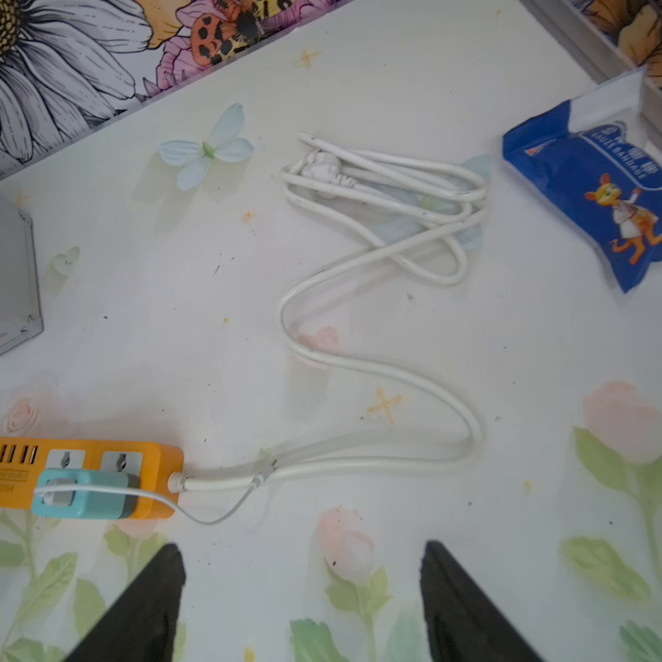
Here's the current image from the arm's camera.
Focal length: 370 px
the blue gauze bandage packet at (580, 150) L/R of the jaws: right
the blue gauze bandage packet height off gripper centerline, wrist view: 0.087 m up
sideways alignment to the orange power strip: 0.221 m to the left
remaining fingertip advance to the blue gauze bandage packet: 0.229 m
